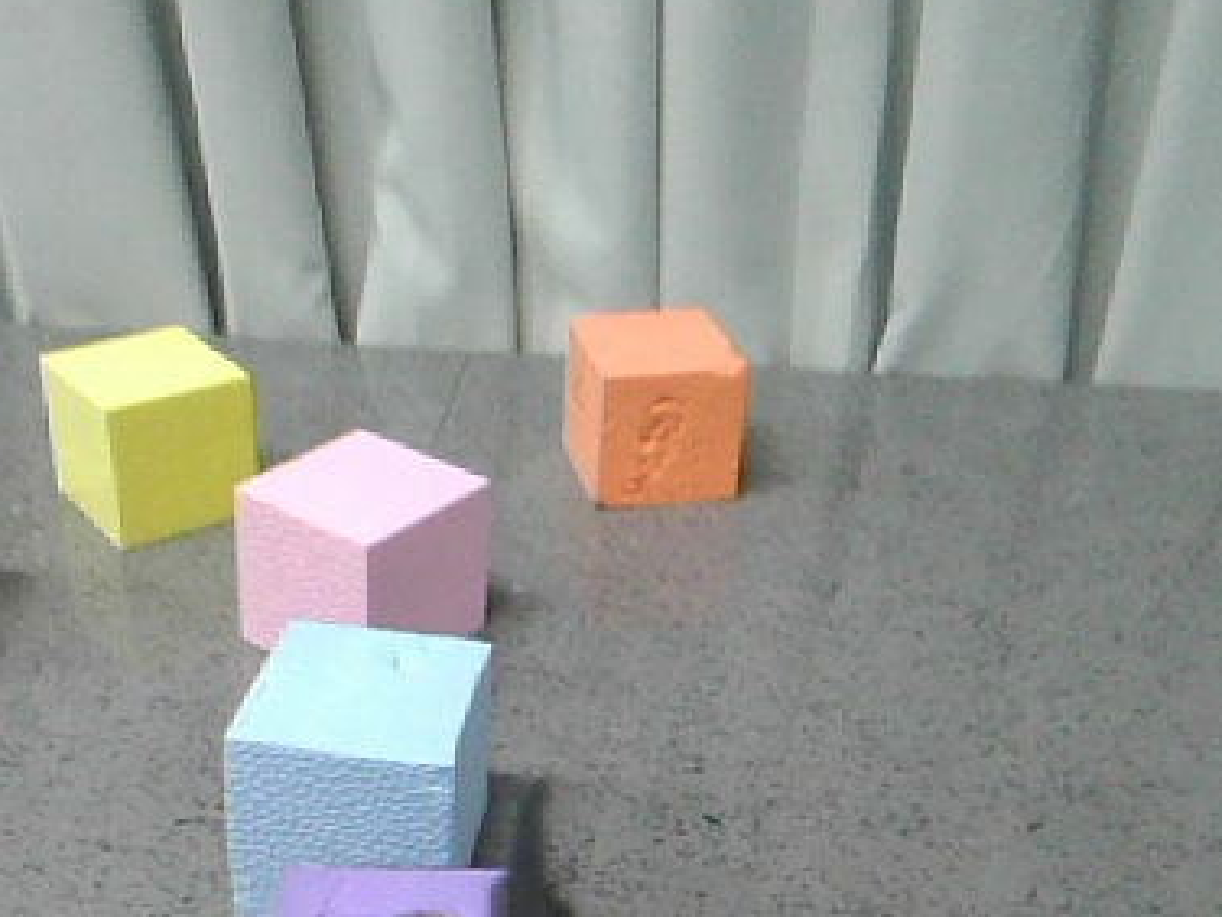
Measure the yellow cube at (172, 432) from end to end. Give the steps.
Physical size ≈ 8.4 cm
Edges: (53, 454), (254, 418)
Size in the image = √((254 - 53)² + (454 - 418)²) = 204 px
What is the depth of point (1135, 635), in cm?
56.2
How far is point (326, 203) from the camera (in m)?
0.780
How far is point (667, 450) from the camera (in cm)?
63.3
